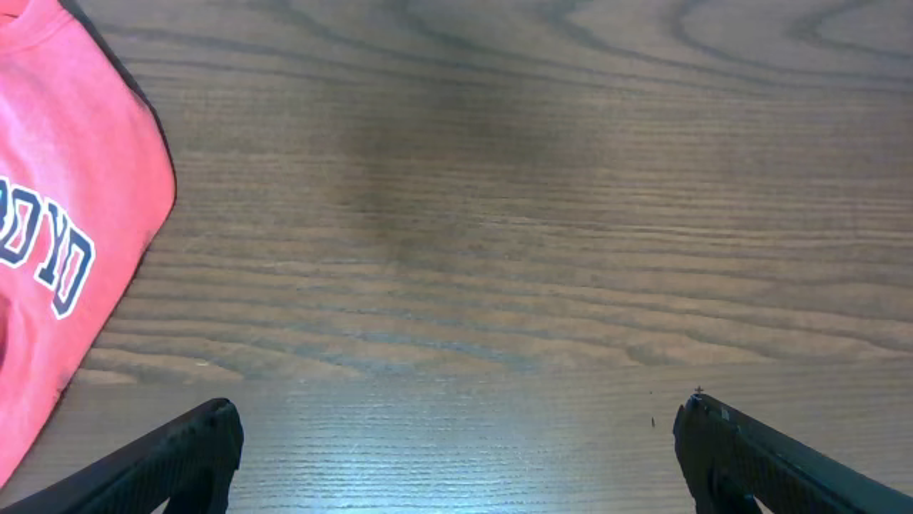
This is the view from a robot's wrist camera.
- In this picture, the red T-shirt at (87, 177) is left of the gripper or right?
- Left.
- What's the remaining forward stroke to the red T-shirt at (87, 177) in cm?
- Approx. 18.9 centimetres.
